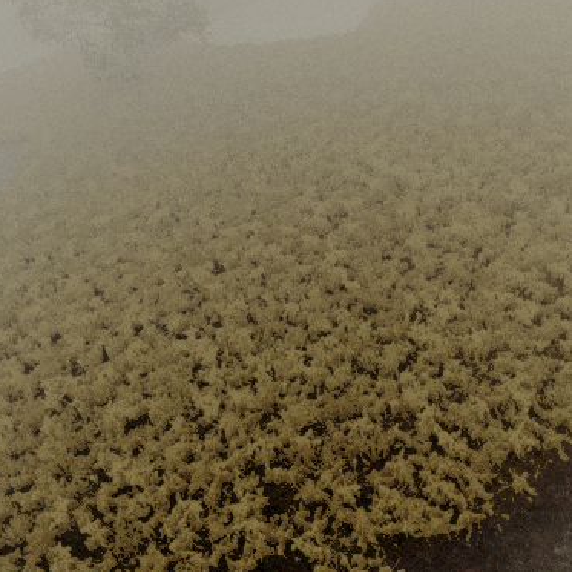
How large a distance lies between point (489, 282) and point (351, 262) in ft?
12.4

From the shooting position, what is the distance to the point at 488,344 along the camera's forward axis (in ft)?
36.9

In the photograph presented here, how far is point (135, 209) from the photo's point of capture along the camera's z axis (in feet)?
63.1

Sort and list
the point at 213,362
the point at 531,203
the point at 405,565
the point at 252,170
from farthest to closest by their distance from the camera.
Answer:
the point at 252,170, the point at 531,203, the point at 213,362, the point at 405,565

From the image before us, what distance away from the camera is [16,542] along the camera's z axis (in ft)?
32.1

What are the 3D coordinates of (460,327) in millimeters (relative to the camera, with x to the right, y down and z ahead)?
(4111, 923, 11634)

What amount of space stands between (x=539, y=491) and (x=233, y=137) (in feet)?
63.0

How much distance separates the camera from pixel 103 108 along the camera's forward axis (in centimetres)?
3081

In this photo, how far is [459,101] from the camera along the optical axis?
71.8ft

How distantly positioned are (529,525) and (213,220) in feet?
43.3

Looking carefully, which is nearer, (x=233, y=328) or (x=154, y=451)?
(x=154, y=451)

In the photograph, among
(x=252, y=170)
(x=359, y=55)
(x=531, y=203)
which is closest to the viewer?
(x=531, y=203)

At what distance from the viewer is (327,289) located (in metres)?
13.9

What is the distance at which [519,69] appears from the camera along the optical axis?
2438 centimetres

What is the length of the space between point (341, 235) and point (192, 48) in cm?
3335

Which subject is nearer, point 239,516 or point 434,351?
point 239,516

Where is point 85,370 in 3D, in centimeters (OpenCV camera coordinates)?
(-528, 216, 1311)

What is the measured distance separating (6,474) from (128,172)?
14.1 meters

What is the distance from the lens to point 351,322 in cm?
1211

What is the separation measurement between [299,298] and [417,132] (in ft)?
37.7

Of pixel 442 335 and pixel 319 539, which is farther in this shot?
pixel 442 335

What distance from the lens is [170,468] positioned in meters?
10.2
